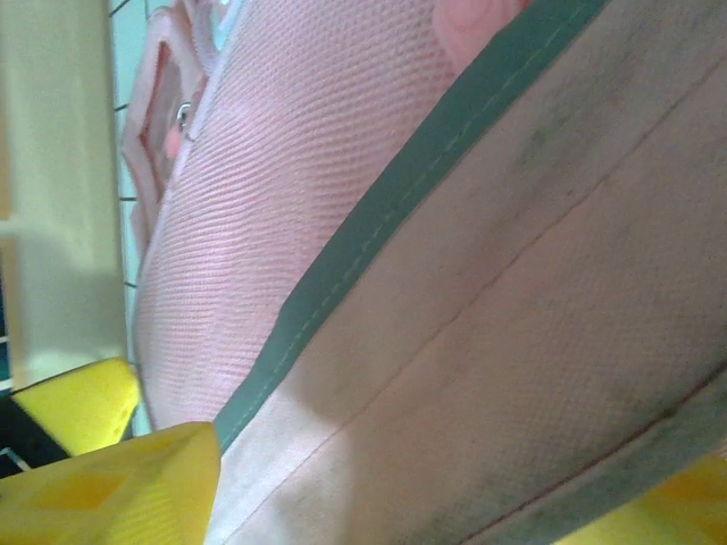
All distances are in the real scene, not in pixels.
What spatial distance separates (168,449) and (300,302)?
0.04m

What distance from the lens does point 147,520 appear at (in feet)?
0.22

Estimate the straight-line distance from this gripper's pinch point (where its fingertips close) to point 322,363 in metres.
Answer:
0.02

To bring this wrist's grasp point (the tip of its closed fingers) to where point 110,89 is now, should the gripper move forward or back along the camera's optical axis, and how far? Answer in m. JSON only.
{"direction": "forward", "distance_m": 0.421}

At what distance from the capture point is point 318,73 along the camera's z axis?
0.11 meters

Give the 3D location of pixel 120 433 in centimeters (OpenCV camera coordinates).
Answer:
(-12.9, 8.3, 23.7)

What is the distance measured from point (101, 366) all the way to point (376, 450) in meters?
0.19

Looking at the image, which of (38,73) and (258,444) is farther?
(38,73)

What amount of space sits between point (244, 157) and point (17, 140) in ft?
1.71

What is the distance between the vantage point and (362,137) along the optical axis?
0.341 ft

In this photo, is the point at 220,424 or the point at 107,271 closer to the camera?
the point at 220,424

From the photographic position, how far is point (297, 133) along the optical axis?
0.12 metres

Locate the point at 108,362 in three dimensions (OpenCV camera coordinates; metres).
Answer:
(-0.131, 0.044, 0.230)

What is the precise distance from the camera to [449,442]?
0.08 metres

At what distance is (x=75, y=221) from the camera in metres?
0.55

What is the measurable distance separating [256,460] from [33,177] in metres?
0.55

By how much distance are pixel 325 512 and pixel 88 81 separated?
2.009ft

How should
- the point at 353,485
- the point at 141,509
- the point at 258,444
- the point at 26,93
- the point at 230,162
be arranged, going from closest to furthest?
the point at 141,509 < the point at 353,485 < the point at 258,444 < the point at 230,162 < the point at 26,93

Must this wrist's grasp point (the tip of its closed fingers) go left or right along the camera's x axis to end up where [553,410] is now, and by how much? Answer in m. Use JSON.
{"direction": "right", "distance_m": 0.026}

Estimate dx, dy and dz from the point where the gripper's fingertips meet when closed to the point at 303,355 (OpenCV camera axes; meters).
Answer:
(-0.016, -0.015, 0.015)

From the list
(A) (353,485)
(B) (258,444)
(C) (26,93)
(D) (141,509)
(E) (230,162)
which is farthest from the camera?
(C) (26,93)

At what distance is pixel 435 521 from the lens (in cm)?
8.0

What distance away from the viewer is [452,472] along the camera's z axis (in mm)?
78

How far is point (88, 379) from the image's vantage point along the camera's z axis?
0.749 feet

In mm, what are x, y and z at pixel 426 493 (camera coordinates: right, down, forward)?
(12, 40, 82)

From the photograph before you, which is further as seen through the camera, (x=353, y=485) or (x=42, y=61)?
(x=42, y=61)

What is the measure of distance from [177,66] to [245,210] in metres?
0.15
